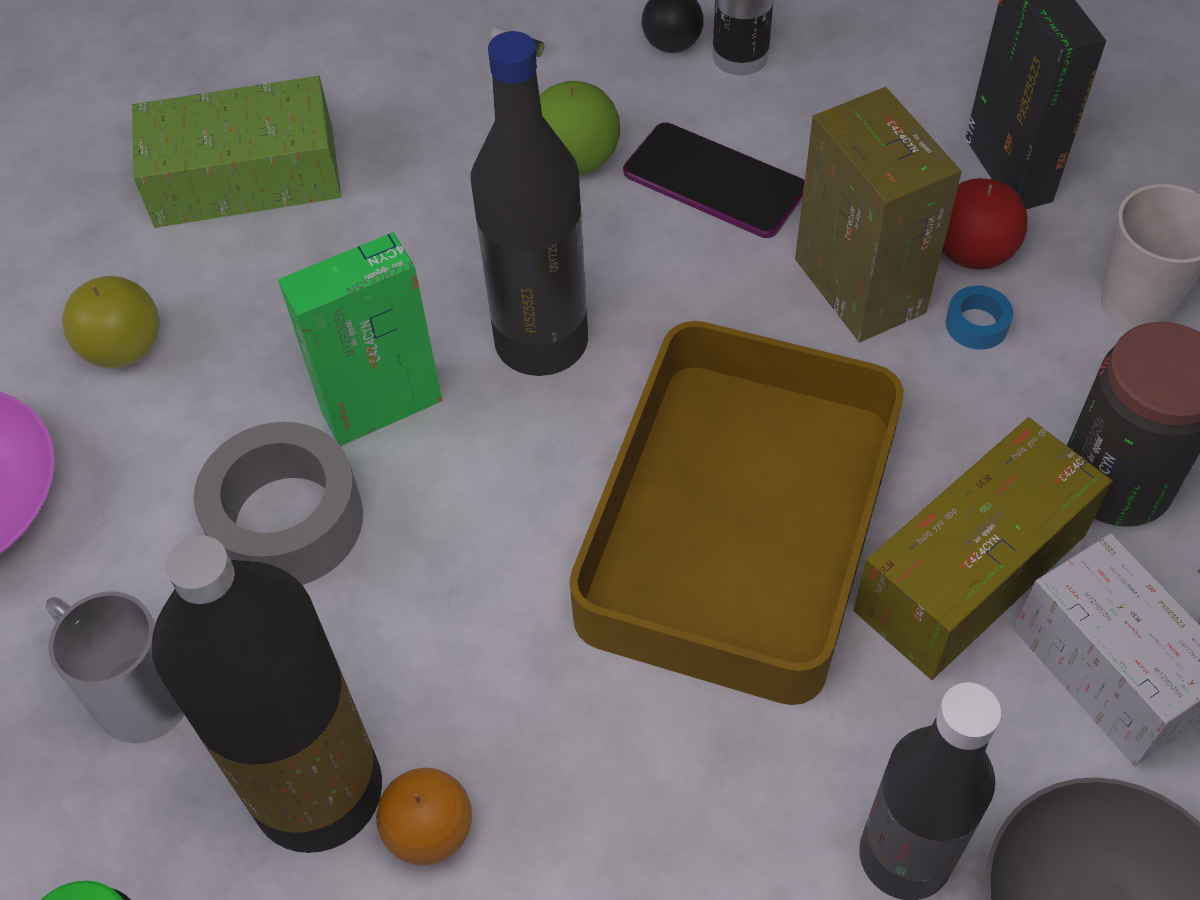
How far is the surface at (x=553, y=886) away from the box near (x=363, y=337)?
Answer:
400 mm
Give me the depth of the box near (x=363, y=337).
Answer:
1049 mm
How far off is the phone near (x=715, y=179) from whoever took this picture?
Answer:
1264 mm
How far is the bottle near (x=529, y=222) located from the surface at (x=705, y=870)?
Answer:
448 mm
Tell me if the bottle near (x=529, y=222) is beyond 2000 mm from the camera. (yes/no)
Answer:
No
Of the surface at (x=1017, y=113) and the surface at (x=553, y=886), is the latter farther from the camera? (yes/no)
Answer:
No
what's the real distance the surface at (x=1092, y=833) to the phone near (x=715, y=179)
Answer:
616 mm
